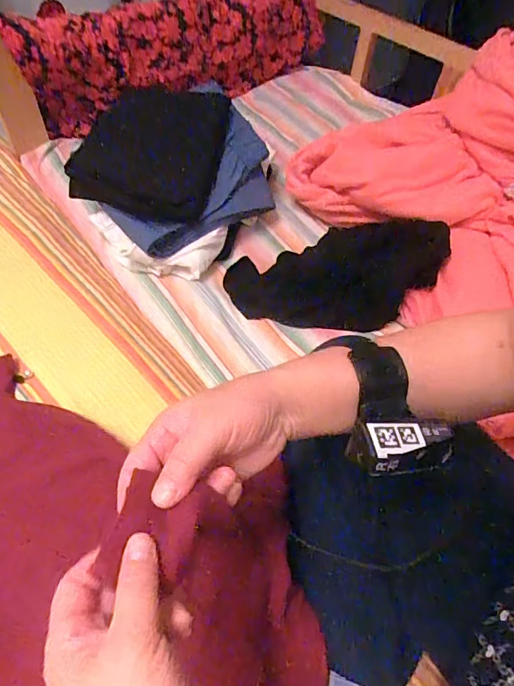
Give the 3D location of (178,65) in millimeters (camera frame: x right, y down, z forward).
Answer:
(-154, -546, 875)

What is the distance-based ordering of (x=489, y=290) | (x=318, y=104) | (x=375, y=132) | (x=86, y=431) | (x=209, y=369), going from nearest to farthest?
(x=86, y=431), (x=209, y=369), (x=489, y=290), (x=375, y=132), (x=318, y=104)

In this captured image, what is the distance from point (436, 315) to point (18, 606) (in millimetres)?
631

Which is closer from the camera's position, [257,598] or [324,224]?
[257,598]

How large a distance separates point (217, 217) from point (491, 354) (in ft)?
1.655

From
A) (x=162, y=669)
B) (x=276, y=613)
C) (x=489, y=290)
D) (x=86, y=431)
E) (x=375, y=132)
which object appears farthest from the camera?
(x=375, y=132)

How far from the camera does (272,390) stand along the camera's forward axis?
1.004ft

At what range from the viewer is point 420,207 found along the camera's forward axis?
28.81 inches

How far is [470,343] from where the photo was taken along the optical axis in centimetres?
33.9

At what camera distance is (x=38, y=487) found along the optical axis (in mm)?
466

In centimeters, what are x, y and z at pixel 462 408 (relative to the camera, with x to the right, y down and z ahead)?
(15.4, 4.9, 34.2)

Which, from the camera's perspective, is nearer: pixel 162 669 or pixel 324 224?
pixel 162 669

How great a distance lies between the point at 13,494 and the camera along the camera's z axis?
46.5cm

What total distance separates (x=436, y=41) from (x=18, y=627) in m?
1.120

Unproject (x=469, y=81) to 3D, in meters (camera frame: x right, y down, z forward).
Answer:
(0.348, -0.430, 0.745)

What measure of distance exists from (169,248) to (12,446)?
0.344 meters

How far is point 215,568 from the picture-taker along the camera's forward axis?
434 mm

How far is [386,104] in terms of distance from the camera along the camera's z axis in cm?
101.6

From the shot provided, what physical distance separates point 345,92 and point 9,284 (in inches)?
32.65

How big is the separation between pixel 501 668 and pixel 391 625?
126 mm

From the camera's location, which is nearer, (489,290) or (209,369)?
(209,369)

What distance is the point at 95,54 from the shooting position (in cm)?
77.0

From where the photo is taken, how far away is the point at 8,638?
400mm
